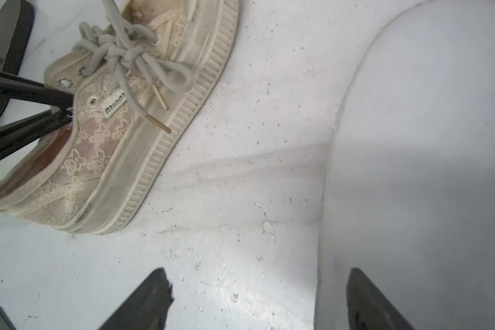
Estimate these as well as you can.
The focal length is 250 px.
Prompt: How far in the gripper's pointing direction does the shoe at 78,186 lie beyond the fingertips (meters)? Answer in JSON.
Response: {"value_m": 0.085}

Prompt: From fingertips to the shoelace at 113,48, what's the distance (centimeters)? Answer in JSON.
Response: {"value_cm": 17.4}

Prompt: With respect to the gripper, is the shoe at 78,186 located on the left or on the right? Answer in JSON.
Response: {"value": "left"}

